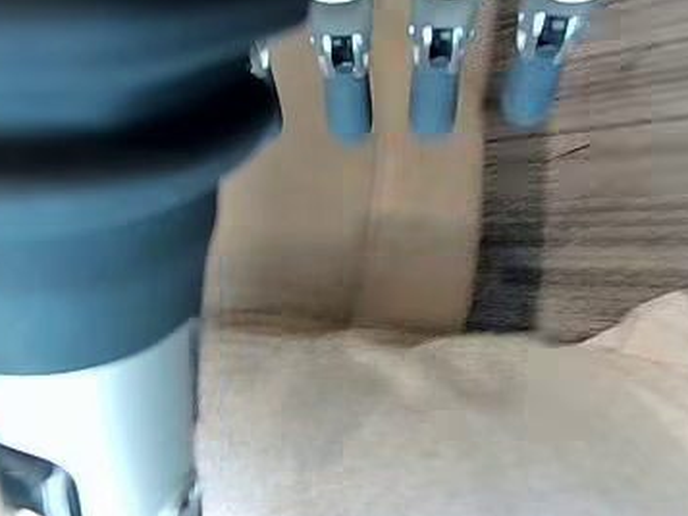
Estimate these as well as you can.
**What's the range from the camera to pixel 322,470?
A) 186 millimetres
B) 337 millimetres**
A

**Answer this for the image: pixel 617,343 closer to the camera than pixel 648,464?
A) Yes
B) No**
B

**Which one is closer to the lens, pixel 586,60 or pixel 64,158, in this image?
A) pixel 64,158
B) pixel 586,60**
A

